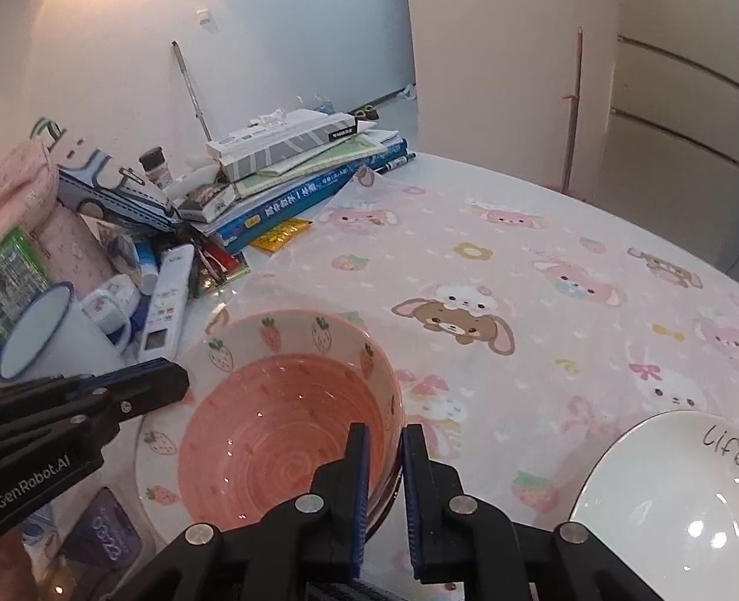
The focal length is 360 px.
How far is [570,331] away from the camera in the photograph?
0.816 feet

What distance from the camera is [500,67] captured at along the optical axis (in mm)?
1260

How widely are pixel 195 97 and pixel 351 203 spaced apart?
80.11 inches

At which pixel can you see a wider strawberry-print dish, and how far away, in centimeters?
(150,444), 13.7 centimeters

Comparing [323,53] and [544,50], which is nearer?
[544,50]

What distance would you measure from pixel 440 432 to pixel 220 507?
13.5cm

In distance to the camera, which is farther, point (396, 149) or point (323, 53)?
point (323, 53)

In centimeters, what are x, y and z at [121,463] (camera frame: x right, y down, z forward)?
(-19.5, 11.8, 20.8)

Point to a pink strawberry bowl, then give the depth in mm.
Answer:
(280, 425), 173 mm

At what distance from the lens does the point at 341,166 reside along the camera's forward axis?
1.401 feet

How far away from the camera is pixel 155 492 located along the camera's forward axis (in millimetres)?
122

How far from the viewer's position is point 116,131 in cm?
145.8

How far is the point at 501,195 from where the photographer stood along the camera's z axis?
0.401 meters

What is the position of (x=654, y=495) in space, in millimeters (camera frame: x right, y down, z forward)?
(169, 110, 139)

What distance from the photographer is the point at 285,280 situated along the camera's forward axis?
32.9 centimetres

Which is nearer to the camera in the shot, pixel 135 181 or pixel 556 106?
pixel 135 181

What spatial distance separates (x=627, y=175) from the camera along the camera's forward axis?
0.879 metres

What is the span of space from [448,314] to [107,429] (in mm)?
241

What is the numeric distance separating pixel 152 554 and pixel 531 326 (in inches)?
12.64
